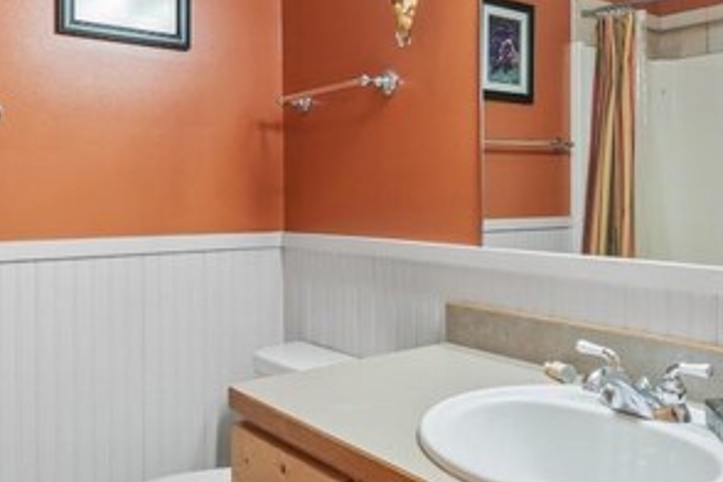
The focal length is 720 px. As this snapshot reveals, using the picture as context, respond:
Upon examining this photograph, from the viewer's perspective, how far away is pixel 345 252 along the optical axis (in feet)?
6.83

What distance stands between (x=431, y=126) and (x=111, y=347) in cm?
108

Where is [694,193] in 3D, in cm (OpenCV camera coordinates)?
(58, -8, 119)

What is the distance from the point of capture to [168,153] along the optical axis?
217 centimetres

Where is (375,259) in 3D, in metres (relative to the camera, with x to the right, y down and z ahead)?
(0.05, 0.05, 1.96)

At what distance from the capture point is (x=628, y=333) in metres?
1.27

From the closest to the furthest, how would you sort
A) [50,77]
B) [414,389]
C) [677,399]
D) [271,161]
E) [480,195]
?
[677,399]
[414,389]
[480,195]
[50,77]
[271,161]

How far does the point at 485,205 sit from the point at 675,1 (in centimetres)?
61

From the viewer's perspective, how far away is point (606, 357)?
3.84ft

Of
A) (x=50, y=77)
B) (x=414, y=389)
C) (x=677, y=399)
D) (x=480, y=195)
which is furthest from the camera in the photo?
(x=50, y=77)

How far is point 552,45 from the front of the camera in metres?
1.48

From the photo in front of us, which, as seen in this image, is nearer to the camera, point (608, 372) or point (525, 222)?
point (608, 372)

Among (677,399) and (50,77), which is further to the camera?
(50,77)

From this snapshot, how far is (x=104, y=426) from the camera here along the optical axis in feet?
6.95

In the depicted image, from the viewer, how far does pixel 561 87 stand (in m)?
1.47

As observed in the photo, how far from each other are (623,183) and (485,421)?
53 cm

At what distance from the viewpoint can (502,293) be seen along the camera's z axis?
157 cm

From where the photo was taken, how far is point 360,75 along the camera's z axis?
6.57 ft

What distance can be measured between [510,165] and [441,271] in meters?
0.32

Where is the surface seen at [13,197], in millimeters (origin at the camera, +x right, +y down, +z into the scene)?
(-868, -117, 1946)

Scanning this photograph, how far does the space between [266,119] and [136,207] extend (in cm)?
50

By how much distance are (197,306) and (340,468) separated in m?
1.26

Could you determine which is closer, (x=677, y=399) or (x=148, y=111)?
(x=677, y=399)
